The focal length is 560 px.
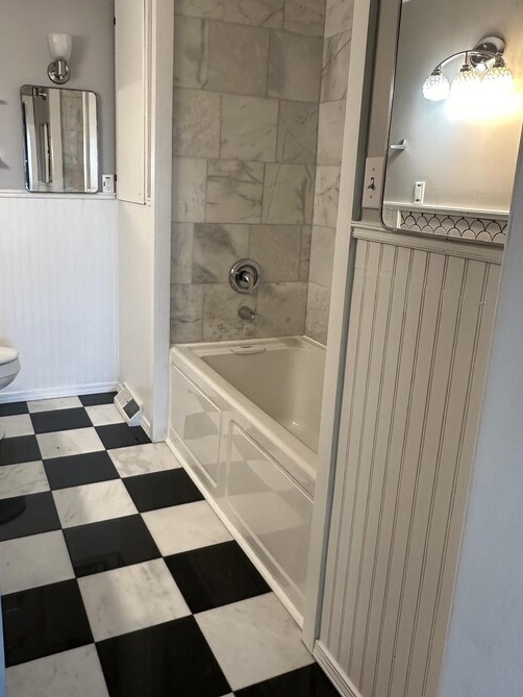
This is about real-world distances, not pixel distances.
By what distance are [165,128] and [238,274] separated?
807mm

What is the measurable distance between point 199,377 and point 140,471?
22.6 inches

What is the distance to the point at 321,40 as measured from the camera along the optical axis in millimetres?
2758

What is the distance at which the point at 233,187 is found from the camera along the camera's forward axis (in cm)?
278

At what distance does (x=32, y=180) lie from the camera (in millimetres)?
3124

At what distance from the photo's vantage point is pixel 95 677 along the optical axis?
1.61 meters

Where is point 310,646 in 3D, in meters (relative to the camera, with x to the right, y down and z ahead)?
(0.15, 0.90, 1.75)

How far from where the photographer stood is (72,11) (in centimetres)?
299

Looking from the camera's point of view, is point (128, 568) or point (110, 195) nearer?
point (128, 568)

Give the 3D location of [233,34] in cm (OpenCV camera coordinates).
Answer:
(-13, -150, 259)

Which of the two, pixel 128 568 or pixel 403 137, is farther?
pixel 128 568

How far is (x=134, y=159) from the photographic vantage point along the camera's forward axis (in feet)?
9.53

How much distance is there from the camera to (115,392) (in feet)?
11.9

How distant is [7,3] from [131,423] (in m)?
2.38

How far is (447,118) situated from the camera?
4.05 feet

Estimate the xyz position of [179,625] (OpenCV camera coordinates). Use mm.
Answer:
(-263, 880, 1813)

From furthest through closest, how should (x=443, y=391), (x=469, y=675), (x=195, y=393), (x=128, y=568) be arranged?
(x=195, y=393), (x=128, y=568), (x=443, y=391), (x=469, y=675)

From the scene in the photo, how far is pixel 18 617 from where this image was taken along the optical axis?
1802mm

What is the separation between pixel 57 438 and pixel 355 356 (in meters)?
2.05

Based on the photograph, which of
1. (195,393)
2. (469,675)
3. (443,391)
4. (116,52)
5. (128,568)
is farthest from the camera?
(116,52)

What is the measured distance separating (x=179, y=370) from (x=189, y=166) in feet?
3.32

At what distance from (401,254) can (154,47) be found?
1848 millimetres

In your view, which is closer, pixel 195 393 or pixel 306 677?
pixel 306 677
